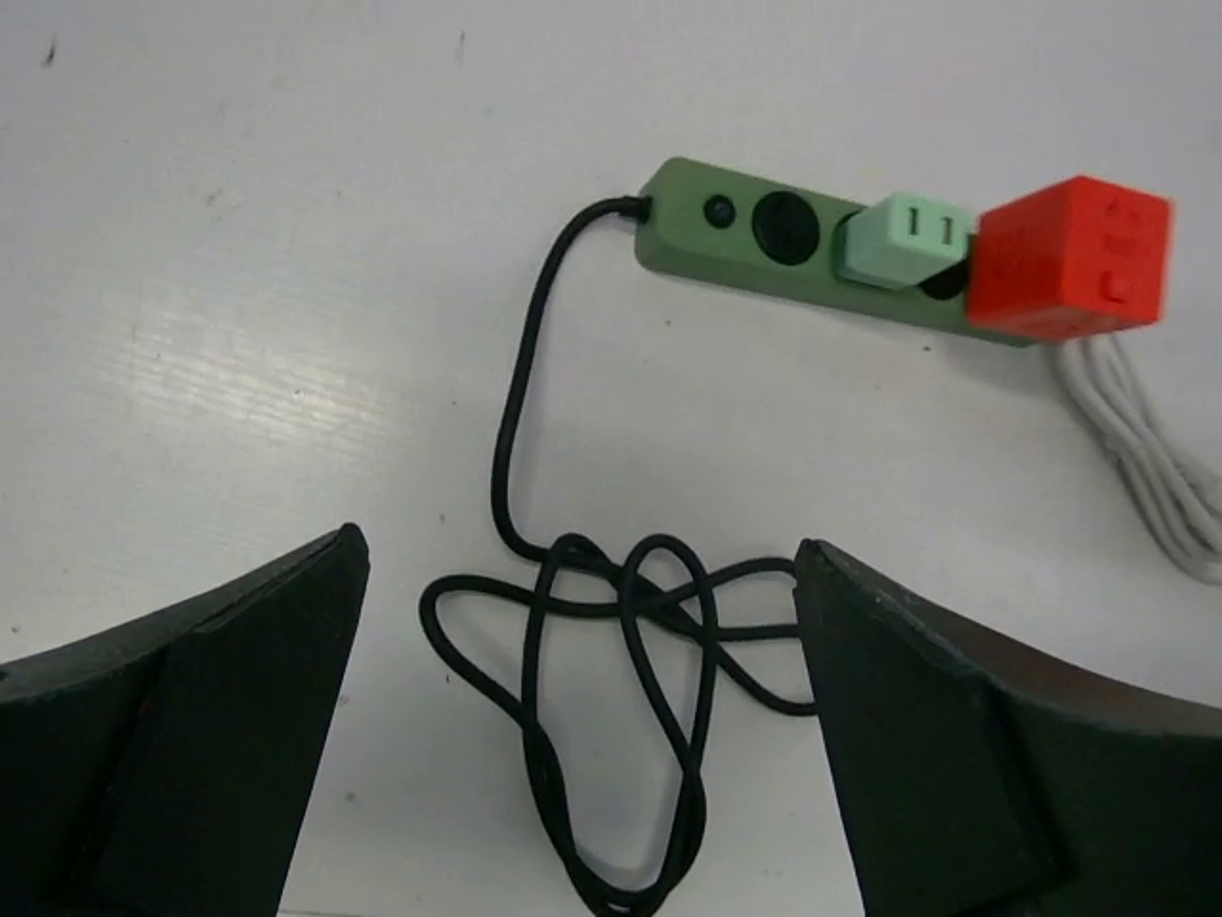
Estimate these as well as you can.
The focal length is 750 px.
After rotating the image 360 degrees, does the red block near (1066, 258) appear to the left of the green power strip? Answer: no
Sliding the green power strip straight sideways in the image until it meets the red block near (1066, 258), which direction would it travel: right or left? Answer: right
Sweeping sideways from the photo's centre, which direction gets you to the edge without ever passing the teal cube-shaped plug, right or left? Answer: left
